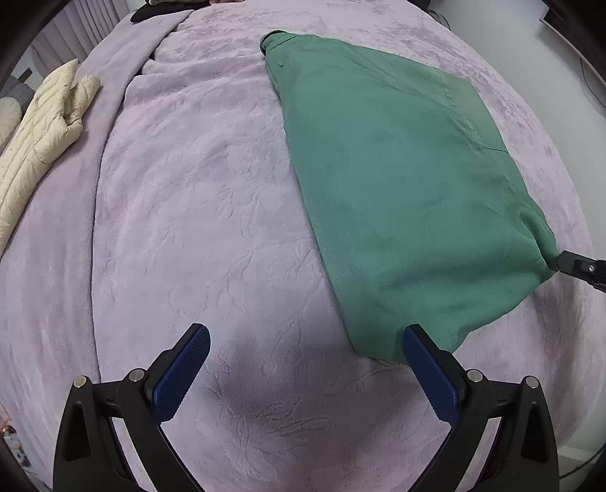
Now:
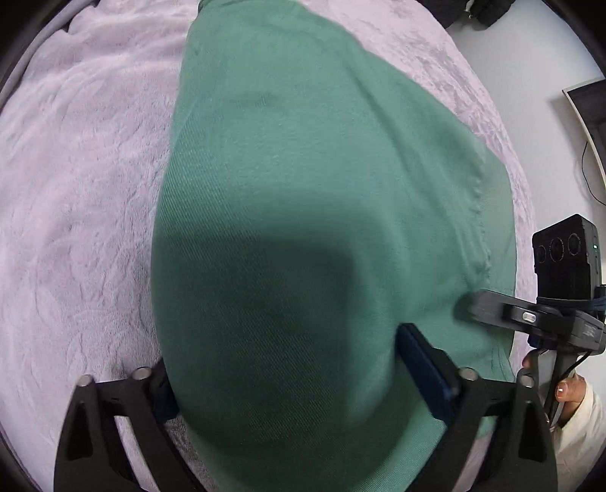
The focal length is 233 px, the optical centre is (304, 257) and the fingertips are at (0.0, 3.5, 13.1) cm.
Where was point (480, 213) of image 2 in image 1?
[455, 106]
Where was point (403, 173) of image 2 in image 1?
[409, 106]
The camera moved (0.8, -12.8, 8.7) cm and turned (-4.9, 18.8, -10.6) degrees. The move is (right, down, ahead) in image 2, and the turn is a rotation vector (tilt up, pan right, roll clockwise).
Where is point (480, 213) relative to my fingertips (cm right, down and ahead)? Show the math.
Same point in image 1: (455, 106)
Lens distortion: too large to triangulate
Depth ≈ 16.3 cm
Right of the camera ≈ 15.8 cm
Down from the camera ≈ -4.0 cm
From the fingertips = (right, down, depth) − fingertips = (15.8, -4.0, 16.3) − (0.0, 3.5, 13.1) = (15.8, -7.5, 3.2) cm
Would closing now pinch that exact spot? no
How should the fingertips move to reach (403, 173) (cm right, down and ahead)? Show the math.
Same point in image 1: (409, 106)
Lens distortion: too large to triangulate
Depth ≈ 13.1 cm
Right of the camera ≈ 6.3 cm
Down from the camera ≈ -5.4 cm
From the fingertips = (right, down, depth) − fingertips = (6.3, -5.4, 13.1) − (0.0, 3.5, 13.1) = (6.3, -8.9, 0.0) cm
Would closing now pinch that exact spot? no
